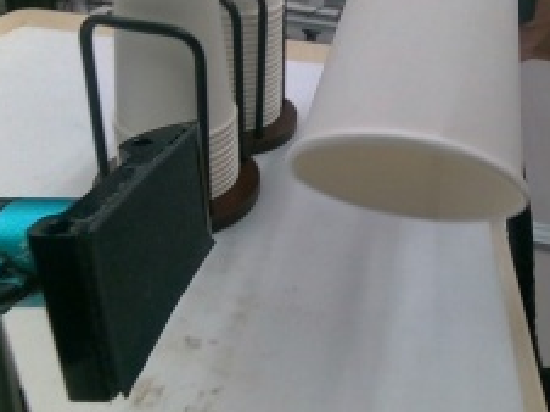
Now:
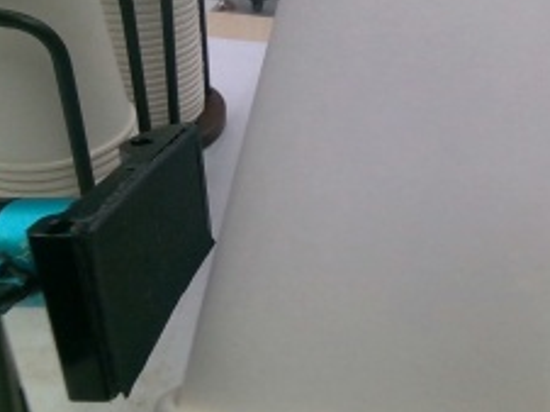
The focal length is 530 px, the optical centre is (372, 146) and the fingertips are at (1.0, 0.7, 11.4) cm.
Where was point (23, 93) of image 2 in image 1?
[169, 86]
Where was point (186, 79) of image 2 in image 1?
[270, 87]
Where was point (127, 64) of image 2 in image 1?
[234, 73]
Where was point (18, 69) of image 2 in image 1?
[169, 69]
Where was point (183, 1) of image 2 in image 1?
[273, 25]
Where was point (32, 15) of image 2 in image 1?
[184, 28]
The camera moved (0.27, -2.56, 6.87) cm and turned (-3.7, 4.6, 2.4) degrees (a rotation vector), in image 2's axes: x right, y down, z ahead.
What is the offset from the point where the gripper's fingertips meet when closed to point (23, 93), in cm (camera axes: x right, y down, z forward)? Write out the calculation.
Match in image 1: (169, 86)
Lens distortion: small
Without the rotation = (169, 86) rotated by (3.7, -4.6, -2.4) degrees = (113, 58)
Disparity in x = 113 - 23 = 90 px
Pixels from centre = 113 - 372 = -259 px
Depth = (focal length * move right - pixels from centre * move ahead) / disparity = (530 * 0.27 - (-259) * 6.87) / 90 = (143.1 - (-1779.33)) / 90 = 1922.43 / 90 = 21.4 cm
Right of the camera ~ -14.3 cm
Down from the camera ~ -2.1 cm
Offset = (right, down, depth) - fingertips = (-14.3, -2.1, 21.4) - (1.0, 0.7, 11.4) = (-15.3, -2.8, 10.0) cm
Between the fingers? no
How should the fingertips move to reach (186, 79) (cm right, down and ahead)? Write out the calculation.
Match in image 1: (270, 87)
Lens distortion: small
Without the rotation = (270, 87) rotated by (3.7, -4.6, -2.4) degrees = (221, 56)
Disparity in x = 221 - 186 = 35 px
Pixels from centre = 221 - 372 = -151 px
Depth = (focal length * move right - pixels from centre * move ahead) / disparity = (530 * 0.27 - (-151) * 6.87) / 35 = (143.1 - (-1037.37)) / 35 = 1180.47 / 35 = 33.7 cm
Right of the camera = (x - centre x) * depth / focal length = (186 - 372) * 33.7 / 530 = -11.8 cm
Down from the camera = (y - centre y) * depth / focal length = (79 - 146) * 33.7 / 530 = -4.3 cm
Offset = (right, down, depth) - fingertips = (-11.8, -4.3, 33.7) - (1.0, 0.7, 11.4) = (-12.8, -5.0, 22.3) cm
Between the fingers? no
